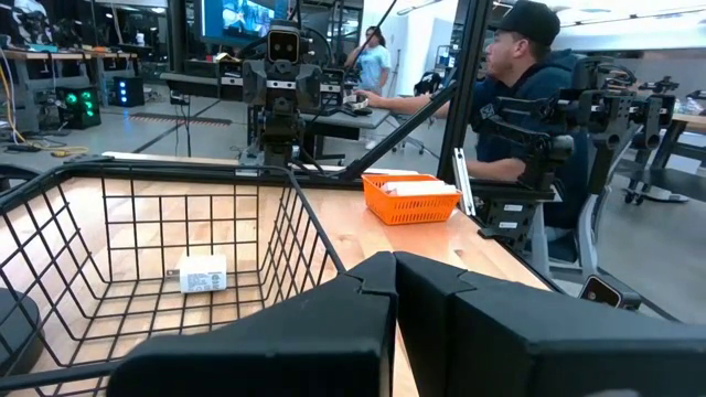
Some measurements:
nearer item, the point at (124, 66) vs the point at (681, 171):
The point at (681, 171).
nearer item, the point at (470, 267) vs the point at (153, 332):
The point at (153, 332).
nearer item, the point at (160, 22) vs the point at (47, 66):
The point at (47, 66).
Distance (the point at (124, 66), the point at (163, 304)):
5.8 m.
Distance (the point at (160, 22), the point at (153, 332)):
5.6 m.
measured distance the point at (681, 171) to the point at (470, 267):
4.2 m.
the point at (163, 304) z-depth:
0.4 m.
